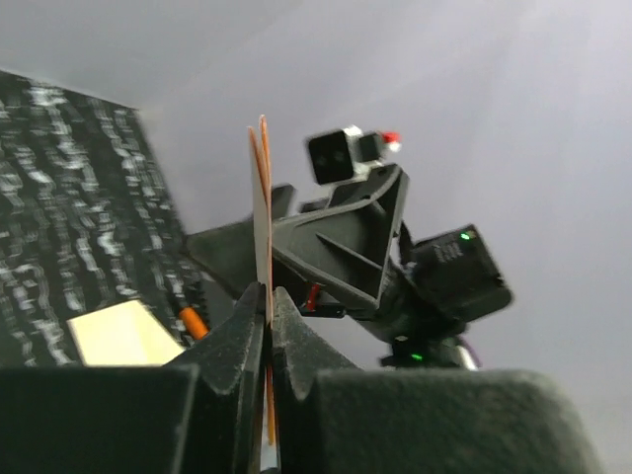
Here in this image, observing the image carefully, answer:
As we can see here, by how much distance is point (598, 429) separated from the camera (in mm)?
755

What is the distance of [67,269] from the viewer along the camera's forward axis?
1.832ft

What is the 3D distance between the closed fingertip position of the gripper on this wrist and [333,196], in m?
0.18

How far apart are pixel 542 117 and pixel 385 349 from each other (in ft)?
1.60

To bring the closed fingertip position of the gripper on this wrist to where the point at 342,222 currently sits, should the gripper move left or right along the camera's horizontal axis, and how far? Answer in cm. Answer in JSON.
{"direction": "right", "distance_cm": 3.2}

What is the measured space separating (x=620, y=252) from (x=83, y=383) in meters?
0.83

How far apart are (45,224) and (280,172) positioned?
44.3 cm

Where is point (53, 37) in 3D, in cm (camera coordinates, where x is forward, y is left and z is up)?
(59.5, 38.9, 29.7)

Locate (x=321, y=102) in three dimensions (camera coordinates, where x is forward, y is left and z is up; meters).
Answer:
(0.821, -0.009, 0.257)

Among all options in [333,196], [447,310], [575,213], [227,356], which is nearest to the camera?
[227,356]

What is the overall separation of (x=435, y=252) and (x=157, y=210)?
633 millimetres

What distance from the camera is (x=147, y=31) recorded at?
69.0 centimetres

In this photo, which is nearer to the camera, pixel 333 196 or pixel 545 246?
pixel 333 196

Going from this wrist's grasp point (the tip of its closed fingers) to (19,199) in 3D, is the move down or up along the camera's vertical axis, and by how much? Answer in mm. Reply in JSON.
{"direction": "up", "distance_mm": 69}

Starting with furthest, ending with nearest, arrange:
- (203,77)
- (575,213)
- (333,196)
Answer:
1. (203,77)
2. (575,213)
3. (333,196)

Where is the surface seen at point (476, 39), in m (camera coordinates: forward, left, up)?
(0.733, -0.263, 0.326)

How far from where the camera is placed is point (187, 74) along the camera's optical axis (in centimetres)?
87.6

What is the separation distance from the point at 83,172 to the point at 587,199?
805mm

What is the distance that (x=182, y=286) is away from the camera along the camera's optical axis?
2.605ft

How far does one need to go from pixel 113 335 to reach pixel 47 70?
0.44 meters

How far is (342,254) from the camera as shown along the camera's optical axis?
9.69 inches

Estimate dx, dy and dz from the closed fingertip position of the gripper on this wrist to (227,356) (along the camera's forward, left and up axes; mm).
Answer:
(-66, 0, -4)

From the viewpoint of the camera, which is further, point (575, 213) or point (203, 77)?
point (203, 77)

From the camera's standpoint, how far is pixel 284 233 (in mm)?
215

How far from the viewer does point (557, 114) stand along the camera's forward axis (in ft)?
2.32

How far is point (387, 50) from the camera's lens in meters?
0.78
